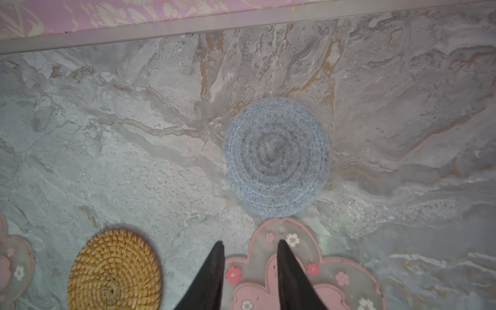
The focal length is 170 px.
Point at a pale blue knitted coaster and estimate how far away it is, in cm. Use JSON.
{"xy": [276, 143], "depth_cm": 17.4}
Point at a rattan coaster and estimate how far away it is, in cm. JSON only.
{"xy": [116, 277], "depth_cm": 17.7}
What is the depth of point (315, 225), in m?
0.160
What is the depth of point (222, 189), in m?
0.177
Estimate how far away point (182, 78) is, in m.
0.201
